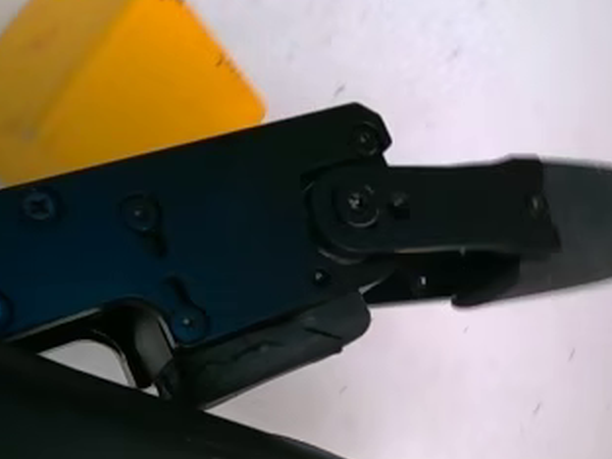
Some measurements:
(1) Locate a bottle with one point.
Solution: not visible
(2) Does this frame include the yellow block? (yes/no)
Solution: yes
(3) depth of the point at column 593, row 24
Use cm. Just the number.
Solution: 44.7
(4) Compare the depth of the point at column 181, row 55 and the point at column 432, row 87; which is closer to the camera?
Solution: point at column 181, row 55
